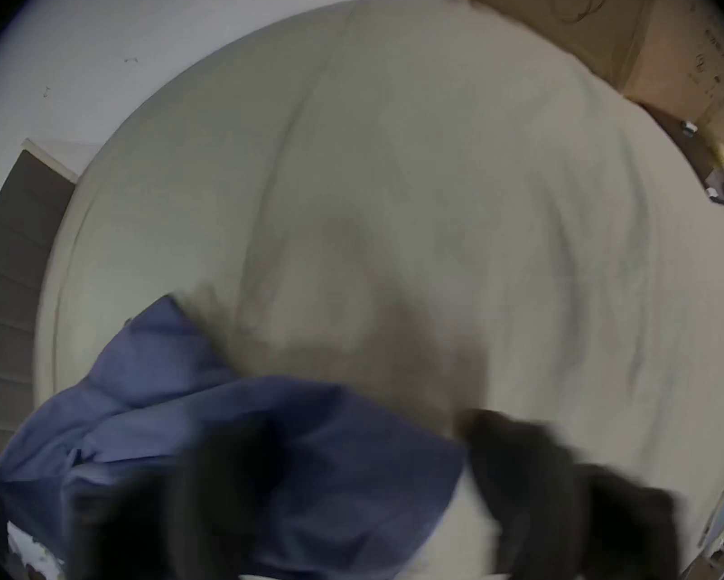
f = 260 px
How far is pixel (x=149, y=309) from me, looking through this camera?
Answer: About 134 mm from the camera.
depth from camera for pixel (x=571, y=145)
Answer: About 125 mm.
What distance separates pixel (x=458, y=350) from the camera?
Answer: Its depth is about 104 mm.
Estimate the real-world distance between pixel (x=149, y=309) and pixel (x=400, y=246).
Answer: 166 mm
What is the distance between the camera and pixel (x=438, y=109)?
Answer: Roughly 150 mm from the viewpoint.
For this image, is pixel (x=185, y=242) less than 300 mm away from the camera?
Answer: yes
